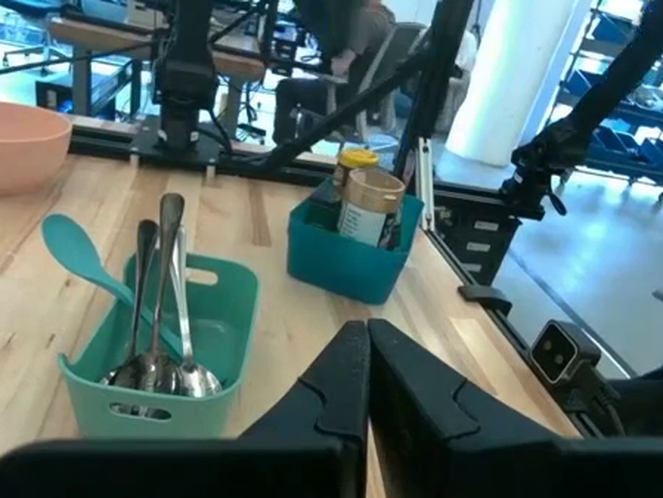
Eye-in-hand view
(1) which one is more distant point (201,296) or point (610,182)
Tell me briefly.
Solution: Point (610,182) is the farther one.
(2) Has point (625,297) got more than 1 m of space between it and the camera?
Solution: Yep
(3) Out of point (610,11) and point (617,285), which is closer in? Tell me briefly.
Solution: Point (617,285), I think.
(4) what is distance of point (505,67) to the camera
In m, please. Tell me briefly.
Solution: Somewhere near 3.54 m.
